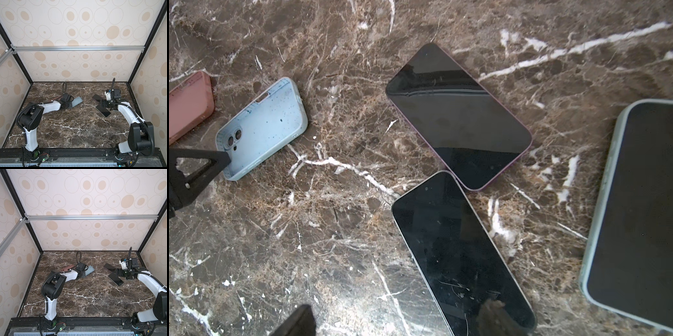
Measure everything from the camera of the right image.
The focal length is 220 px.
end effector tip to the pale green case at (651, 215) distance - 20.0 centimetres
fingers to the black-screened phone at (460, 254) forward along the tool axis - 8.8 centimetres
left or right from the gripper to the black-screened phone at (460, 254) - right
